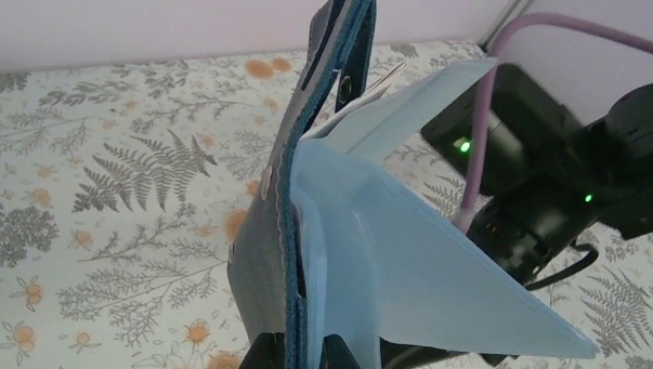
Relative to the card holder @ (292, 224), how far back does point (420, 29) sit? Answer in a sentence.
In this image, point (420, 29) is behind the card holder @ (292, 224) by roughly 75.5 cm.
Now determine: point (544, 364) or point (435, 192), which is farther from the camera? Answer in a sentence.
Seen from the camera, of point (544, 364) and point (435, 192) the further one is point (435, 192).
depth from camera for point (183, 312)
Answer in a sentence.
From the viewpoint of this photo, point (183, 312) is 39.4 cm away.
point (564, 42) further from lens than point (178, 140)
Yes.
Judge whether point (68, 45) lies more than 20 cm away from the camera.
Yes.
